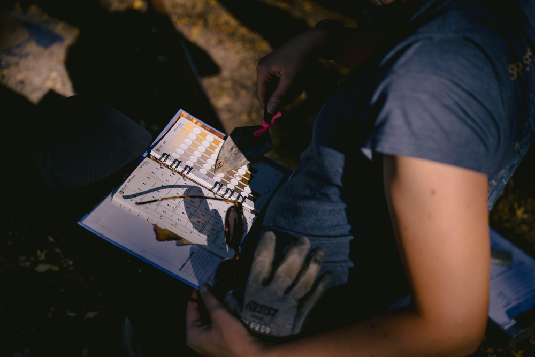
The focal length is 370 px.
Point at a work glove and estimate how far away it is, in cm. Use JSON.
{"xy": [280, 288], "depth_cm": 48.8}
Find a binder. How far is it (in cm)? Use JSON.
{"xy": [183, 218], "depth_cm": 60.6}
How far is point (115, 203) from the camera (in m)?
0.589
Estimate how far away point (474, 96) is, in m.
0.366
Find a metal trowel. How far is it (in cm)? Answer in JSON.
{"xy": [245, 145], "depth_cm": 66.2}
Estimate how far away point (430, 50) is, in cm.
38.6
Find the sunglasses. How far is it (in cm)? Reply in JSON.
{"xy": [229, 219], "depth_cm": 59.9}
